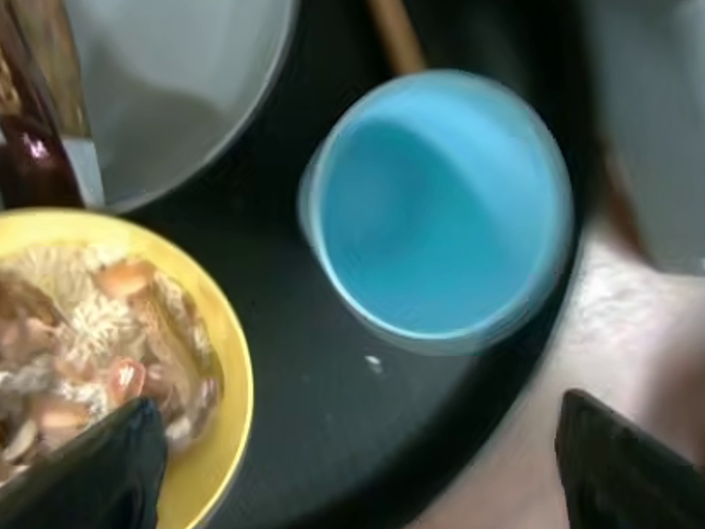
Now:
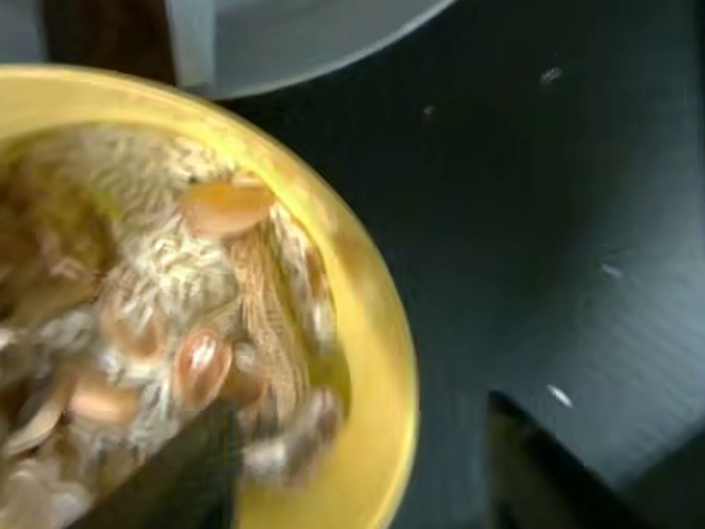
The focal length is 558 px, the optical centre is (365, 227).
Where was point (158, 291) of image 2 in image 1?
[90, 339]
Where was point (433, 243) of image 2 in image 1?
[263, 277]
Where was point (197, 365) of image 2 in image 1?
[123, 381]
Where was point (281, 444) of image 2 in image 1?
[186, 418]
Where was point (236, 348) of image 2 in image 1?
[148, 366]
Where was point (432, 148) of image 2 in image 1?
[248, 220]
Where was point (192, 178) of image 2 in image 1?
[101, 266]
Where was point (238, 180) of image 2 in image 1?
[130, 261]
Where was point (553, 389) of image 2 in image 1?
[367, 357]
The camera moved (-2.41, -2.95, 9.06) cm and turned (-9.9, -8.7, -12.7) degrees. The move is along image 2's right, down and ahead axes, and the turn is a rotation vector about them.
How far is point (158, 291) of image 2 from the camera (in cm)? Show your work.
In image 1: (90, 339)
Lens distortion: small
Corrected for the turn = (90, 339) rotated by (9.9, 8.7, 12.7) degrees = (184, 189)
Parallax in y = 189 - 291 = -102 px
Pixels from centre = 189 - 227 = -38 px
Depth = (focal length · move down - pixels from centre · move ahead) / parallax = (558 · (-2.95) - (-38) · 9.06) / (-102) = (-1646.1 - (-344.28)) / (-102) = -1301.82 / (-102) = 12.8 cm
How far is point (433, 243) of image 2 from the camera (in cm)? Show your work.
In image 1: (263, 277)
Lens distortion: small
Corrected for the turn = (263, 277) rotated by (9.9, 8.7, 12.7) degrees = (351, 167)
Parallax in x = 351 - 433 = -82 px
Pixels from centre = 351 - 365 = -14 px
Depth = (focal length · move right - pixels from centre · move ahead) / parallax = (558 · (-2.41) - (-14) · 9.06) / (-82) = (-1344.78 - (-126.84)) / (-82) = -1217.94 / (-82) = 14.9 cm
